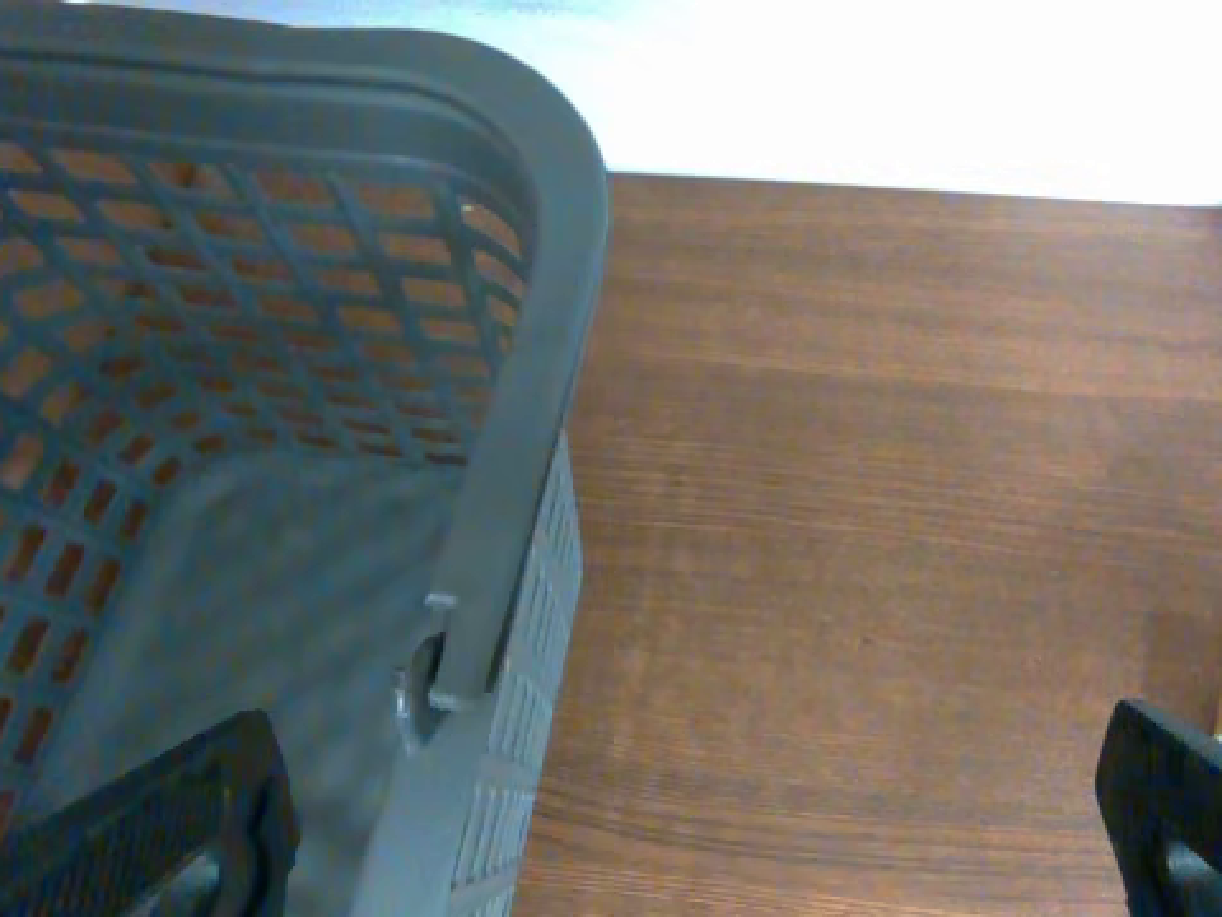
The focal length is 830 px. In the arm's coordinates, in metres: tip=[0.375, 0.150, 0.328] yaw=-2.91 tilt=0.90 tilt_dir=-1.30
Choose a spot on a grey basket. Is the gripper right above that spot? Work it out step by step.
Grey basket: at (347, 370)
Going straight down, the gripper lands at: (728, 831)
Error right in the picture ≈ -0.174 m
Error up in the picture ≈ 0.191 m
Picture right, in the arm's axes = (cos(yaw), sin(yaw)) = (cos(-2.91), sin(-2.91)) = (-0.973, -0.230)
Picture up, in the arm's axes = (-sin(yaw), cos(yaw)) = (0.230, -0.973)
Move = error right × picture right + error up × picture up = -0.174 × (-0.973, -0.230) + 0.191 × (0.230, -0.973) = (0.213, -0.146) m
Target = tip + move = (0.375, 0.150) + (0.213, -0.146) = (0.588, 0.004) m
Distance to move = √(0.213² + (-0.146)²) = 0.258 m
Lined up (within 0.02 m)? 0.258 ≥ 0.02, so no
